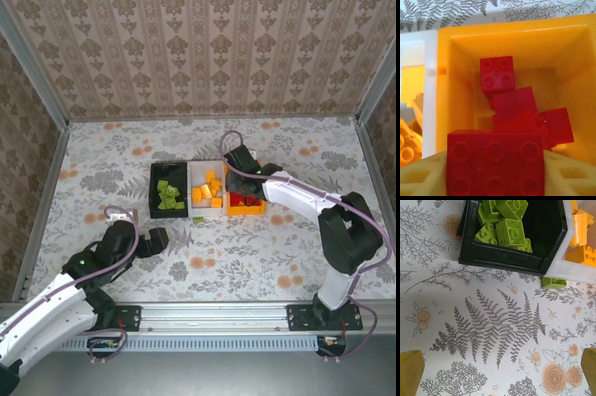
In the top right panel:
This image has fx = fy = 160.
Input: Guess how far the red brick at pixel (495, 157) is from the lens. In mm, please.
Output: About 69 mm from the camera.
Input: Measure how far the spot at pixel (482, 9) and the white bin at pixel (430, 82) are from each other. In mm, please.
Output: Straight line: 144 mm.
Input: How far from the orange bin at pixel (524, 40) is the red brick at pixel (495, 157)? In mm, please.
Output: 94 mm
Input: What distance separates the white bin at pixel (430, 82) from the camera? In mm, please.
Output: Depth: 115 mm.
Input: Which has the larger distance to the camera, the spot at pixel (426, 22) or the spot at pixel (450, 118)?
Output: My answer is the spot at pixel (426, 22).
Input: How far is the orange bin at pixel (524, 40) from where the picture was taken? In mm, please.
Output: Roughly 127 mm from the viewpoint.
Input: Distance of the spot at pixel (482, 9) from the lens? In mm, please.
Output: Depth: 209 mm.
